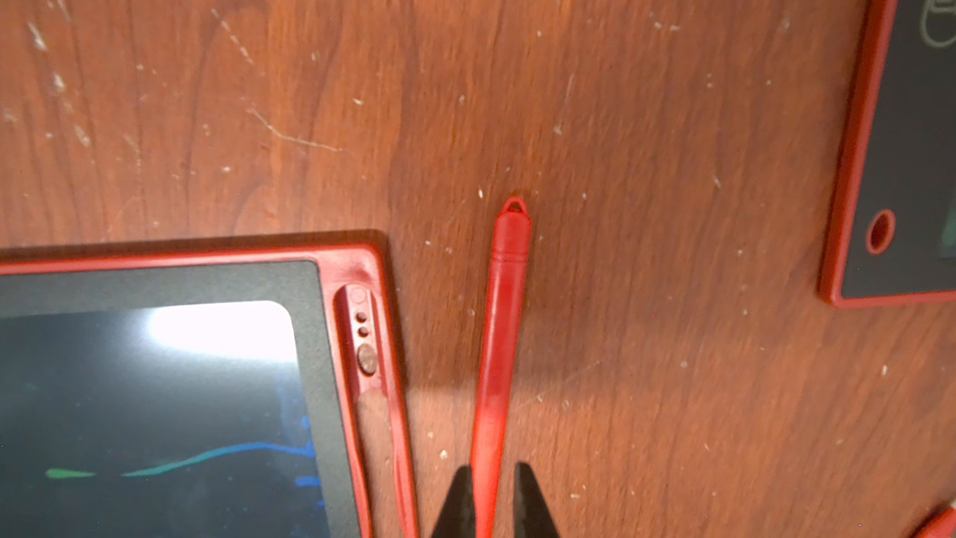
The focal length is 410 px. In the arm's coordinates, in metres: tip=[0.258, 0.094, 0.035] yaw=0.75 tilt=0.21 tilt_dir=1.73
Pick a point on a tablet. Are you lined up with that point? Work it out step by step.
Tablet: at (145, 478)
Where the gripper would land: (495, 424)
Gap right in the image ≈ -0.097 m
Gap up in the image ≈ -0.011 m
Image right, in the arm's axes = (cos(yaw), sin(yaw)) = (cos(0.75), sin(0.75)) = (0.732, 0.682)
Image up, in the arm's axes = (-sin(yaw), cos(yaw)) = (-0.682, 0.732)
Move = gap right * image right + gap up * image up = -0.097 * (0.732, 0.682) + (-0.011) * (-0.682, 0.732) = (-0.064, -0.074) m
New position = tip + move = (0.258, 0.094) + (-0.064, -0.074) = (0.194, 0.020) m
Distance to move = sqrt((-0.064)^2 + (-0.074)^2) = 0.098 m
Lined up (within 0.02 m)? 0.098 >= 0.02, so no
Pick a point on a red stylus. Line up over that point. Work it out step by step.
Red stylus: at (511, 234)
Where the gripper would land: (495, 424)
Gap right in the image ≈ 0.005 m
Gap up in the image ≈ 0.052 m
Image right, in the arm's axes = (cos(yaw), sin(yaw)) = (cos(0.75), sin(0.75)) = (0.732, 0.682)
Image up, in the arm's axes = (-sin(yaw), cos(yaw)) = (-0.682, 0.732)
Move = gap right * image right + gap up * image up = 0.005 * (0.732, 0.682) + 0.052 * (-0.682, 0.732) = (-0.032, 0.041) m
New position = tip + move = (0.258, 0.094) + (-0.032, 0.041) = (0.226, 0.135) m
Distance to move = sqrt((-0.032)^2 + 0.041^2) = 0.052 m
Lined up before the move (within 0.02 m)? 0.052 >= 0.02, so no
